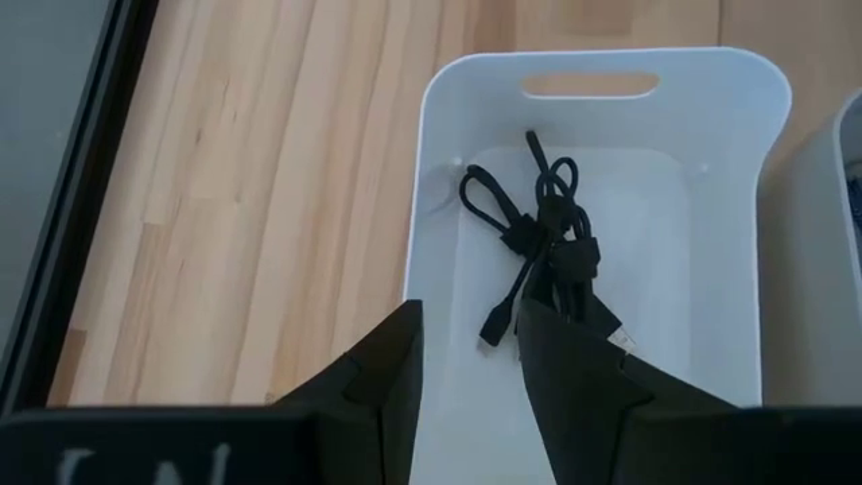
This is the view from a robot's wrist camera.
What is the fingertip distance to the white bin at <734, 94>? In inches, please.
6.0
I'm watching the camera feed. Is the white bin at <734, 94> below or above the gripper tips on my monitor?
above
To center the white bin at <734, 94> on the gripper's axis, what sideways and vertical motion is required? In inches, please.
right by 4.4 and up by 2.1
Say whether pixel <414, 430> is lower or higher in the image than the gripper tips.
lower
